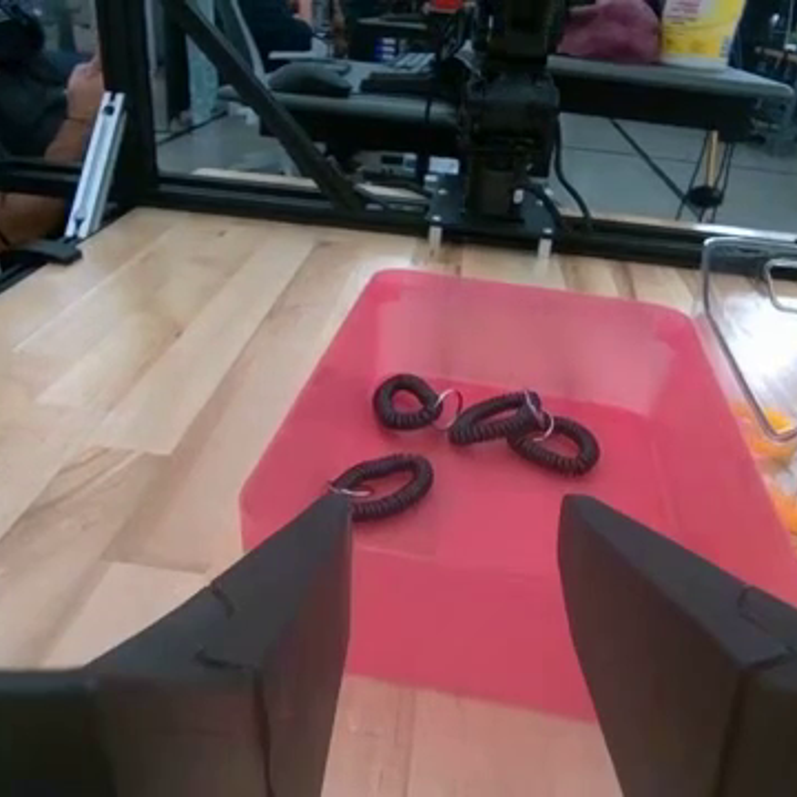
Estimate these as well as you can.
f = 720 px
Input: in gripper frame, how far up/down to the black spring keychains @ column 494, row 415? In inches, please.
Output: For the arm to point straight at the black spring keychains @ column 494, row 415, its up/down shift in the gripper's own frame is 3.7 inches down.
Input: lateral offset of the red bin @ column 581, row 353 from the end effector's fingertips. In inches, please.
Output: Lining my fingers up with the red bin @ column 581, row 353 takes a sideways move of 4.0 inches right.
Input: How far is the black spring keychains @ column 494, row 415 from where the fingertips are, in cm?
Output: Measured at the fingertips, my distance to the black spring keychains @ column 494, row 415 is 30.4 centimeters.
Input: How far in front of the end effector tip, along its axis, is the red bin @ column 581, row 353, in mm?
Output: Moving straight along its axis, the tool tip reaches the level of the red bin @ column 581, row 353 after 329 millimeters.
